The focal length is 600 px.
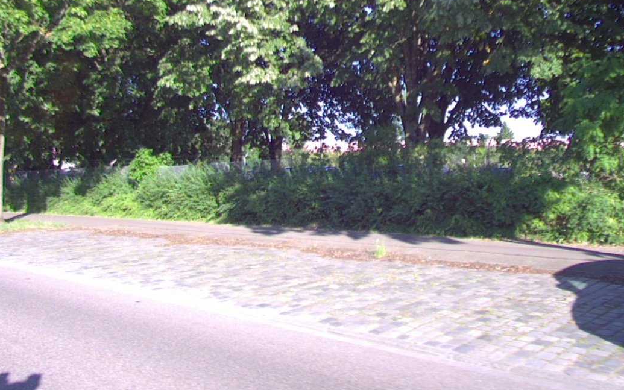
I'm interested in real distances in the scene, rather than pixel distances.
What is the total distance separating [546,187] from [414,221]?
9.75 feet

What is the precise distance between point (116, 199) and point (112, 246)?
925 centimetres

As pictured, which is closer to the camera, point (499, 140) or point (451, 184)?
point (451, 184)

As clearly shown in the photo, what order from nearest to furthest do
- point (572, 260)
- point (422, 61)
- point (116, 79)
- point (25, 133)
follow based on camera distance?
point (572, 260)
point (422, 61)
point (116, 79)
point (25, 133)

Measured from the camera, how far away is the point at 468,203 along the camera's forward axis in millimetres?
13076

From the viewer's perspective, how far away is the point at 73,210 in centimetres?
2514

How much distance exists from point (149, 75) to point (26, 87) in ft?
15.4

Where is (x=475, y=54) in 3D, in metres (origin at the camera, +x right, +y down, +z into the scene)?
(6.38, -5.31, 23.00)

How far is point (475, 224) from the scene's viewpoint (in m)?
13.1

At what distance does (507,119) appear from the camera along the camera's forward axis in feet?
95.3

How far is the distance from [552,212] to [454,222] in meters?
2.22

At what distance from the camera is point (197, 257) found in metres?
12.6

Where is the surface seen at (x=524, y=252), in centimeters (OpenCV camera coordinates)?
(390, 102, 1098)

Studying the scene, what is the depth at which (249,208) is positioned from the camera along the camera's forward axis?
58.7ft

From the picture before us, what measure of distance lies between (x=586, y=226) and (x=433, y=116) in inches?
268

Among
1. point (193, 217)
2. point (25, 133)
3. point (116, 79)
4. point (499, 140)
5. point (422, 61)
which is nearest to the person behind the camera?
point (499, 140)

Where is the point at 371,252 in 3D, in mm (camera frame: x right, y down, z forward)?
(1194, 1117, 12176)

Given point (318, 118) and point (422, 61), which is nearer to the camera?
point (422, 61)

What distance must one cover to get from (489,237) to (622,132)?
3.37 metres

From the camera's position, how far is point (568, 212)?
11.8 m

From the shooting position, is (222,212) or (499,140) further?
(222,212)

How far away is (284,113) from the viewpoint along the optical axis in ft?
67.8

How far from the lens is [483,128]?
24.5 m
